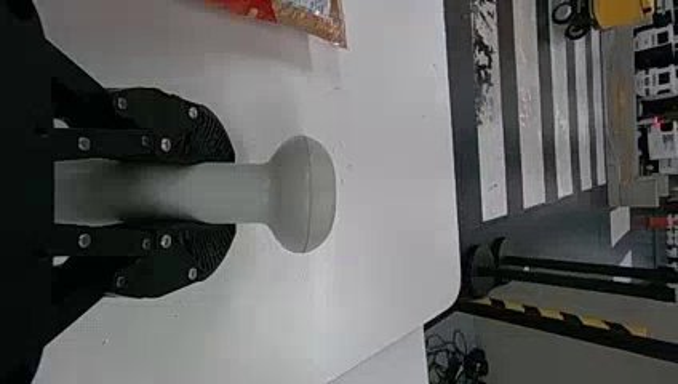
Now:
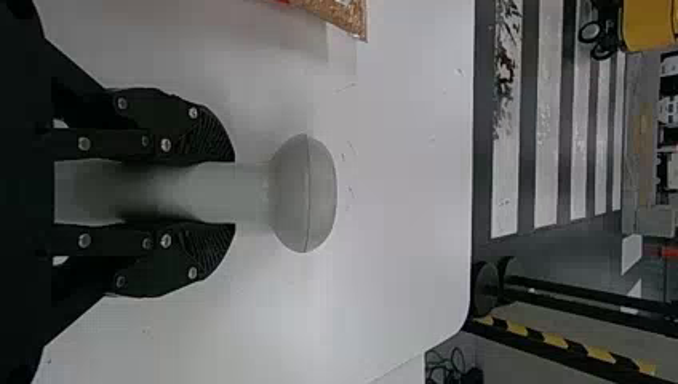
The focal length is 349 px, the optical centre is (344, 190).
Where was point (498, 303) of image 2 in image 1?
[494, 284]
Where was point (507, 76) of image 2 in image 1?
[486, 62]
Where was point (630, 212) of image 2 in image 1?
[616, 185]
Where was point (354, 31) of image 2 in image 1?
[334, 40]
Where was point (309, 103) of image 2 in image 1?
[299, 108]
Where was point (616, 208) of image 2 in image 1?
[602, 183]
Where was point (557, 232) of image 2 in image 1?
[546, 211]
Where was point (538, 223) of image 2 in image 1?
[527, 203]
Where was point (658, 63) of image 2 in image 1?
[631, 38]
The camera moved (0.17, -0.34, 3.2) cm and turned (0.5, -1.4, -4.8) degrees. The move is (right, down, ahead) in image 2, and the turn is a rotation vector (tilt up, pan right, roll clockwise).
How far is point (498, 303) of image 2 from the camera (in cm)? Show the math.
Match in image 1: (494, 284)
Lens distortion: small
Without the rotation = (494, 284) rotated by (-0.5, 1.4, 4.8) degrees = (496, 301)
Shift in x = 496 - 498 = -2 px, too small to triangulate
Estimated depth: about 216.6 cm
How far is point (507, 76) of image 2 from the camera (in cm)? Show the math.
Match in image 1: (486, 62)
Lens distortion: small
Without the rotation = (486, 62) rotated by (-0.5, 1.4, 4.8) degrees = (506, 77)
Shift in x = 506 - 507 = -1 px, too small to triangulate
Estimated depth: about 226.2 cm
